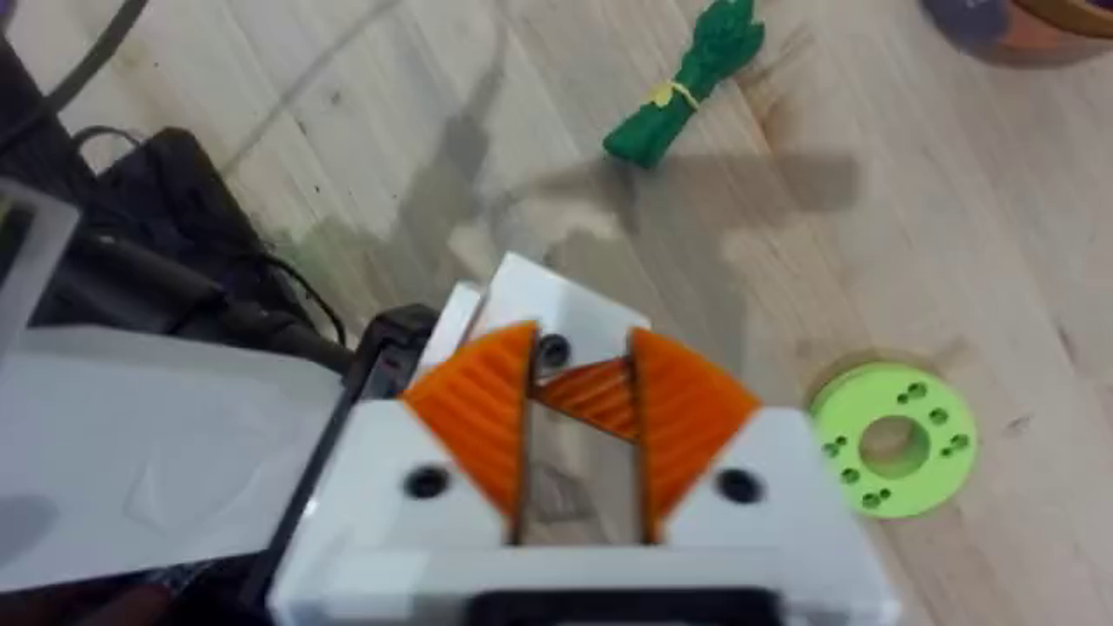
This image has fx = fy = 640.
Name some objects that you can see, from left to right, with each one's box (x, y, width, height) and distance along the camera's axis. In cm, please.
1. green toy asparagus bundle: [603, 0, 162, 169]; 32.3 cm
2. lime green plastic disc: [810, 363, 169, 155]; 35.5 cm

